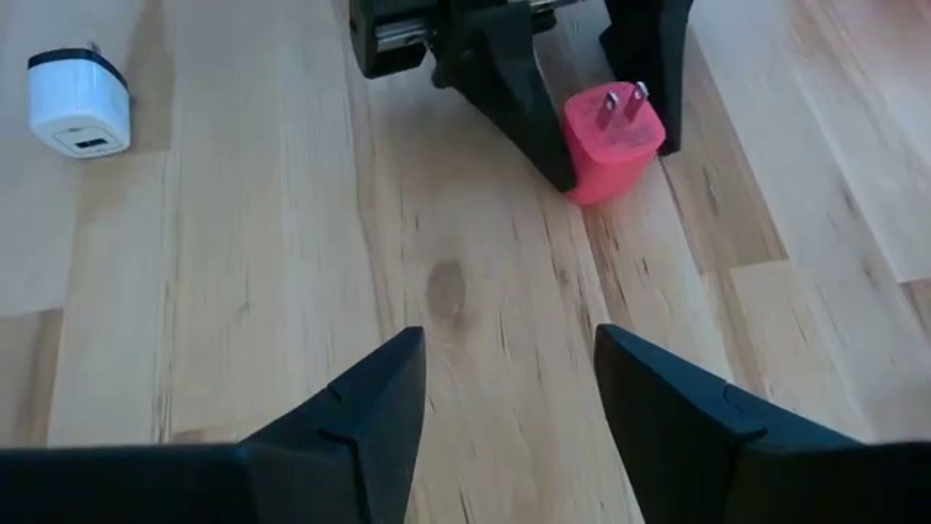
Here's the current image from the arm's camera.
Seen from the hand camera, aiming at the pink adapter at pixel (611,139) calls for a shift up.
To reach the pink adapter at pixel (611,139), the hand has to go right.
Counting only the direction the gripper points, the pink adapter at pixel (611,139) is ahead of the jaw tips by 9.2 centimeters.
